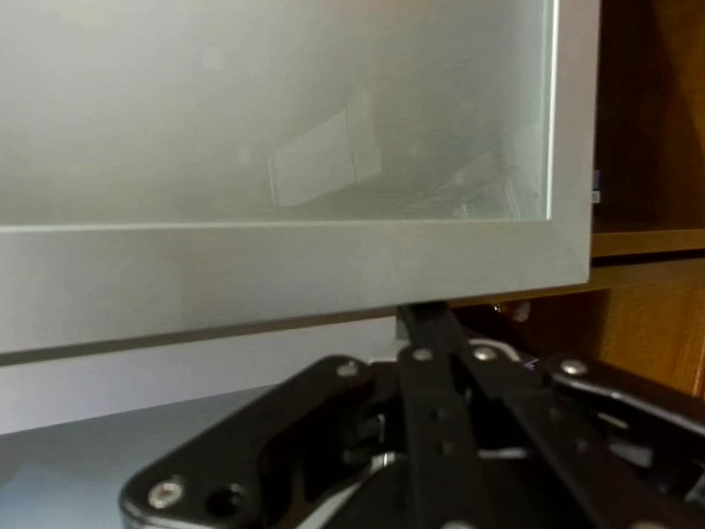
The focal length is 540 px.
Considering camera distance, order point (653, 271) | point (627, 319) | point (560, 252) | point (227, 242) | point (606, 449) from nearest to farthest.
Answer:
point (606, 449) < point (227, 242) < point (560, 252) < point (653, 271) < point (627, 319)

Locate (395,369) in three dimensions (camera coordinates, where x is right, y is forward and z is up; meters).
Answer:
(0.010, 0.129, -0.025)

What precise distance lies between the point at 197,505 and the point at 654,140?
54.8 centimetres

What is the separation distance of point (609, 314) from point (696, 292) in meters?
0.083

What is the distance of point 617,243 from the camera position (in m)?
0.382

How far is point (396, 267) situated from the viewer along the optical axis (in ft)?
0.519

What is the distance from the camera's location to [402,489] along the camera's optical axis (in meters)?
0.087

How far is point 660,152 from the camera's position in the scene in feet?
1.676

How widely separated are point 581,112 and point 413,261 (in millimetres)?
84

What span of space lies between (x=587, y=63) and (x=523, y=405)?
5.44 inches

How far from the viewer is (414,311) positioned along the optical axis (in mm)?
155

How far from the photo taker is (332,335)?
15.5 cm

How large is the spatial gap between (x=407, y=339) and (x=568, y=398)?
5.1 cm

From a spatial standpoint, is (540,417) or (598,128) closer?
(540,417)

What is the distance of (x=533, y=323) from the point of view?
0.629 metres

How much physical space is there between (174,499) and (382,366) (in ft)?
0.202

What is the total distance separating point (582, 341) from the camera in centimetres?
58.4

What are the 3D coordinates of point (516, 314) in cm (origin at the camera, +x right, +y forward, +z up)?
(18.7, 62.7, -5.8)

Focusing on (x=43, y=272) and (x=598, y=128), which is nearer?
(x=43, y=272)

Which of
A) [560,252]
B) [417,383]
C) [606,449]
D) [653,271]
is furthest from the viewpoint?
[653,271]

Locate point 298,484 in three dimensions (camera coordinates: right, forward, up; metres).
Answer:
(-0.011, 0.105, -0.043)

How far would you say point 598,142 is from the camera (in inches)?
22.08

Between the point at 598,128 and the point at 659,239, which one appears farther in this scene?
the point at 598,128
